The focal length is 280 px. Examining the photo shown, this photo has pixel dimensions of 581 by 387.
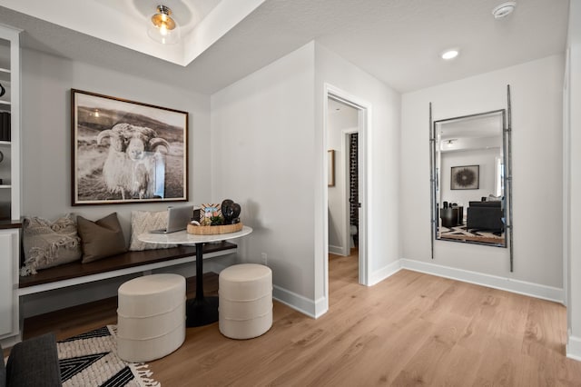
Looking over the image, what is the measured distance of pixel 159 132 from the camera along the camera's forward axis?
3.33 meters

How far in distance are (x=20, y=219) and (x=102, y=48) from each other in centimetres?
162

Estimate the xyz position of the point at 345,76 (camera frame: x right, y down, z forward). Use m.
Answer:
(0.56, -1.20, 2.84)

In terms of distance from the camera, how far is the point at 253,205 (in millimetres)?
3119

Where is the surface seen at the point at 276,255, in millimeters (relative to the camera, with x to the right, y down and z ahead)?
(-145, 641, 2857)

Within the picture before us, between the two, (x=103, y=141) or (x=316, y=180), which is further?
(x=103, y=141)

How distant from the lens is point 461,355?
189 centimetres

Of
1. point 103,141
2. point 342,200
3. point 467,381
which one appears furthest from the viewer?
point 342,200

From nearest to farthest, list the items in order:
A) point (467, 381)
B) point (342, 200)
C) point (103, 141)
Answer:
point (467, 381) < point (103, 141) < point (342, 200)

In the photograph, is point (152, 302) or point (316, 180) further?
point (316, 180)

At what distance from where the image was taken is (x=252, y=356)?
189cm

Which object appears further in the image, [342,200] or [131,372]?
[342,200]

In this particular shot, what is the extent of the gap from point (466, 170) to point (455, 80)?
110 centimetres

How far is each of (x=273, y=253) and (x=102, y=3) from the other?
8.83 feet

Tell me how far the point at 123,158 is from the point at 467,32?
11.7ft

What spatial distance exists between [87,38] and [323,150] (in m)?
2.25

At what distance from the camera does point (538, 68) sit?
2.83 metres

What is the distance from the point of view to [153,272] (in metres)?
3.02

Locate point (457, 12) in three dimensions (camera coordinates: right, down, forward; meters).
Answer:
(1.25, -1.36, 2.08)

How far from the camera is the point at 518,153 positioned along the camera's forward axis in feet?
9.73

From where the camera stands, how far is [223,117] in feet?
11.7

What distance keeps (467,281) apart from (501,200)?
3.37 feet

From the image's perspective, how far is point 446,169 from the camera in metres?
3.49
